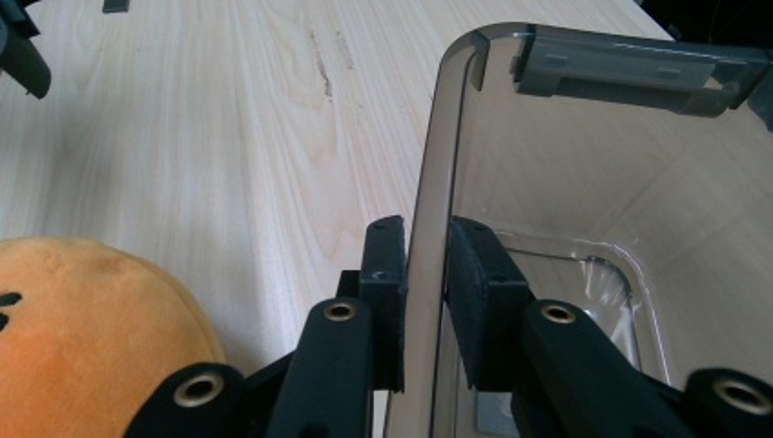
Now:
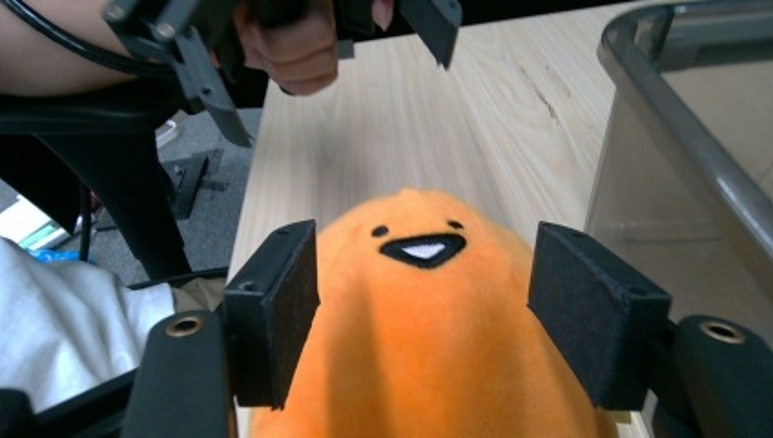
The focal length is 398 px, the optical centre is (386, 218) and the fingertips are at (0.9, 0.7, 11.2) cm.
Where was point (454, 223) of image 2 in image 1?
[14, 295]
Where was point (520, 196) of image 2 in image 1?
[270, 189]
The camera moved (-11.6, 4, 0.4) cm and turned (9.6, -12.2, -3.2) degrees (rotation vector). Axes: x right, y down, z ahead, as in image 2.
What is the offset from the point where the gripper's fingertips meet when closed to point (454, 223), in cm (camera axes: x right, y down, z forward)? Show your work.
In image 1: (14, 295)
Lens distortion: small
Without the rotation = (14, 295) rotated by (-9.6, 12.2, 3.2) degrees = (133, 333)
Shift in x = 133 - 454 = -321 px
Pixels from centre = 133 - 386 = -253 px
Depth = (focal length × move right - pixels from centre × move ahead) / shift = (398 × (-11.6) - (-253) × 0.4) / (-321) = (-4616.8 - (-101.2)) / (-321) = -4515.6 / (-321) = 14.1 cm
Right of the camera = (x - centre x) × depth / focal length = (454 - 386) × 14.1 / 398 = 2.4 cm
Down from the camera = (y - centre y) × depth / focal length = (223 - 218) × 14.1 / 398 = 0.2 cm
Offset = (right, down, depth) - fingertips = (2.4, 0.2, 14.1) - (0.9, 0.7, 11.2) = (1.5, -0.5, 2.9) cm
Between the fingers? no
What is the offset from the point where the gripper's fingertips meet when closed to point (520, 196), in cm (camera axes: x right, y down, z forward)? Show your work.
In image 1: (270, 189)
Lens distortion: small
Without the rotation = (270, 189) rotated by (-9.6, 12.2, 3.2) degrees = (358, 252)
Shift in x = 358 - 520 = -162 px
Pixels from centre = 358 - 386 = -28 px
Depth = (focal length × move right - pixels from centre × move ahead) / shift = (398 × (-11.6) - (-28) × 0.4) / (-162) = (-4616.8 - (-11.2)) / (-162) = -4605.6 / (-162) = 28.4 cm
Right of the camera = (x - centre x) × depth / focal length = (520 - 386) × 28.4 / 398 = 9.6 cm
Down from the camera = (y - centre y) × depth / focal length = (196 - 218) × 28.4 / 398 = -1.6 cm
Offset = (right, down, depth) - fingertips = (9.6, -1.6, 28.4) - (0.9, 0.7, 11.2) = (8.7, -2.3, 17.2) cm
Between the fingers? no
